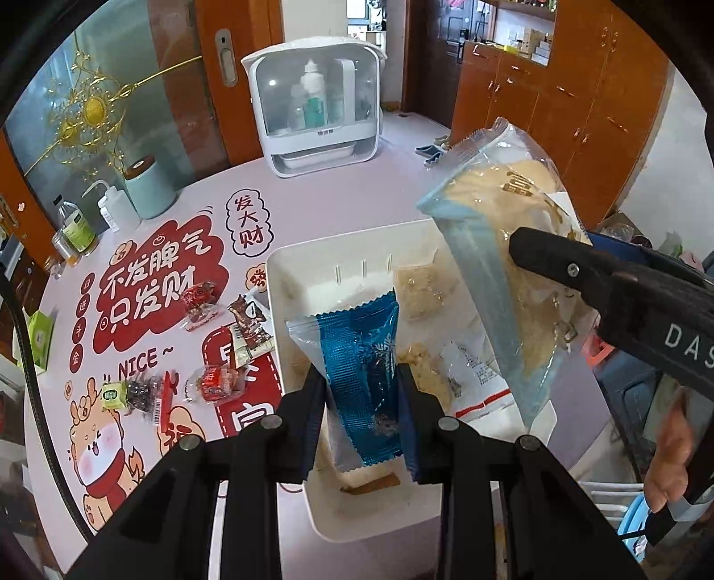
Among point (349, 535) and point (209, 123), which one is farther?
point (209, 123)

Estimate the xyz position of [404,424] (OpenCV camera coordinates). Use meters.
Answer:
(0.017, 0.042, 0.088)

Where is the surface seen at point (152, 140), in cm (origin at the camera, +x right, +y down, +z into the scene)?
(-52.0, -41.6, 46.6)

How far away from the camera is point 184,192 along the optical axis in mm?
562

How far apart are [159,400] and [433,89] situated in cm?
330.5

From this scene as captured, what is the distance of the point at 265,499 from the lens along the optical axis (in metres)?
0.048

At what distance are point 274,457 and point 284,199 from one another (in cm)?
52.6

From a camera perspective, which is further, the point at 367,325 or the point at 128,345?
the point at 128,345

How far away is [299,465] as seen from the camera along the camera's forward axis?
65 millimetres

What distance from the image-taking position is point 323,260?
13.87 inches

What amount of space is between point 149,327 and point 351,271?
0.345 meters

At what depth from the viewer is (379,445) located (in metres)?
0.107

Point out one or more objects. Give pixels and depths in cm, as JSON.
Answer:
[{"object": "worktop", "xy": [321, 192], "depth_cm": 51.9}, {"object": "white tray", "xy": [357, 243], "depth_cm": 34.7}]

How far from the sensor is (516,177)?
0.363ft

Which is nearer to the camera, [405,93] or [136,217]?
[136,217]

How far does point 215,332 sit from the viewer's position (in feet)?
1.168

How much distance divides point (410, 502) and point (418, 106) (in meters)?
3.516

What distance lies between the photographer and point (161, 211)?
20.25 inches
